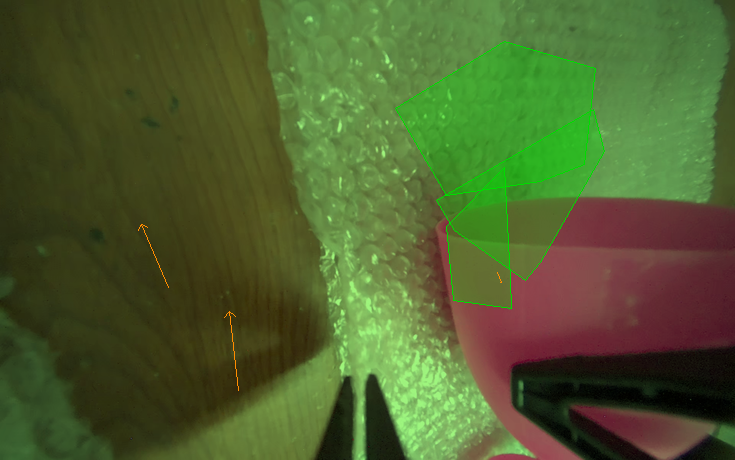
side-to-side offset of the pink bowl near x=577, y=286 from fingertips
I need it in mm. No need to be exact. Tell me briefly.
From here, 57 mm right.

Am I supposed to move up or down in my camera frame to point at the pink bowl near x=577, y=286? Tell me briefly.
Up, in the camera frame.

